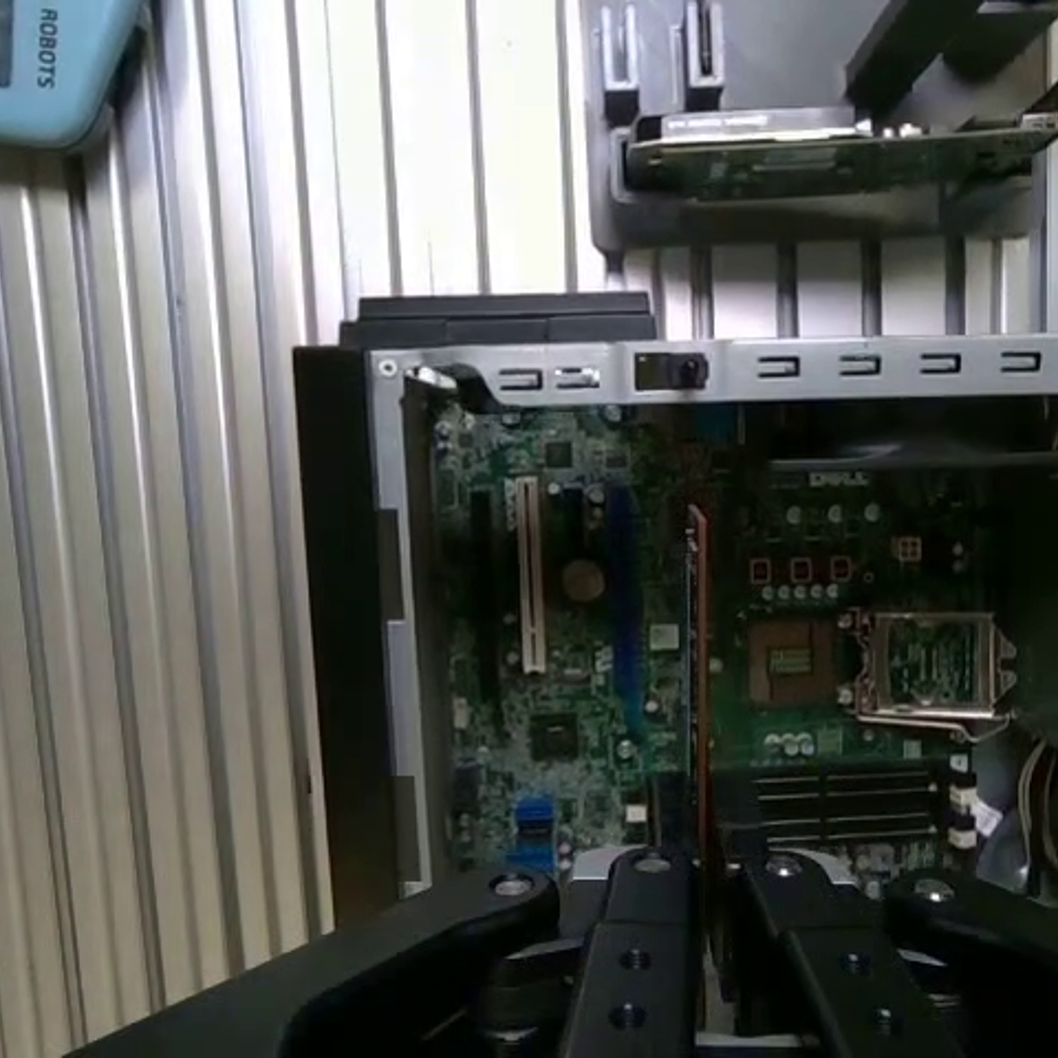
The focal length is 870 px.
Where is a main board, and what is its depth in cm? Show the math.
Position in the image: (578, 706)
Edge pixels: (445, 640), (985, 646)
Apparent size = √((985 − 445)² + (646 − 640)²) = 540 px
Actual size ≈ 24.2 cm
Depth = focal length × actual size ÷ apparent size = 870 × 24.2 ÷ 540 = 39.0 cm
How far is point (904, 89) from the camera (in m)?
0.381
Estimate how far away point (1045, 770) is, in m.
0.408
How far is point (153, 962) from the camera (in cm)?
42.4
